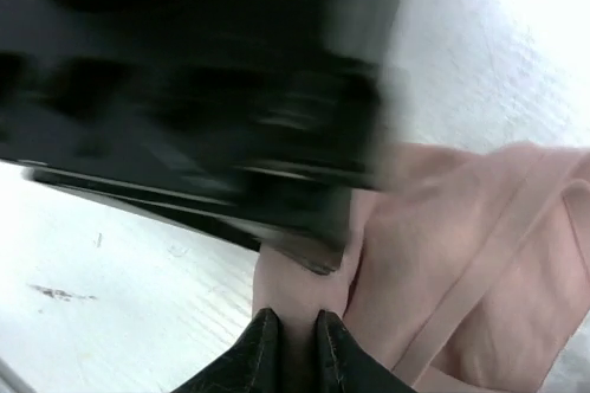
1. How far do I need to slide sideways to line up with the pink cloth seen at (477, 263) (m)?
right 0.059 m
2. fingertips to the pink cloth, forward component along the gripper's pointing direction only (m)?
0.011 m
